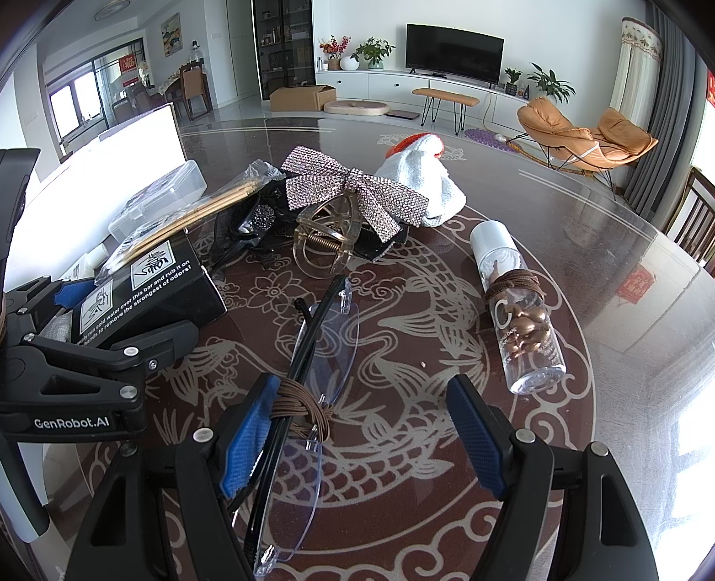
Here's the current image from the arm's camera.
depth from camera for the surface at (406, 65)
201.1 centimeters
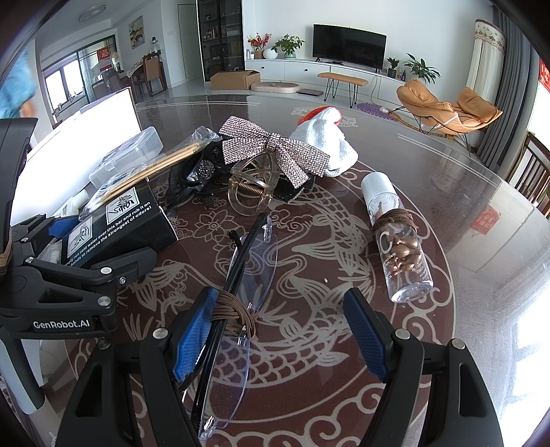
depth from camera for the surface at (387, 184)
14.8 centimeters
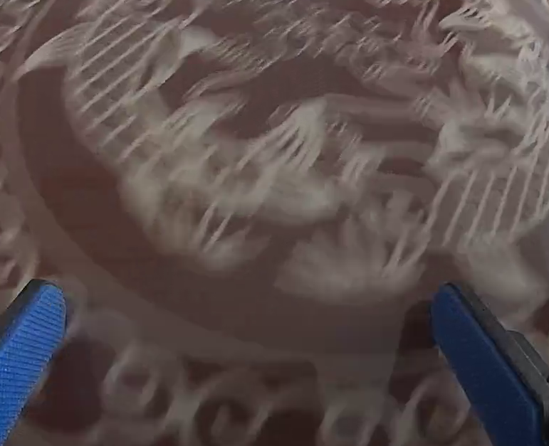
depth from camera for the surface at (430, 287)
11.0 centimeters
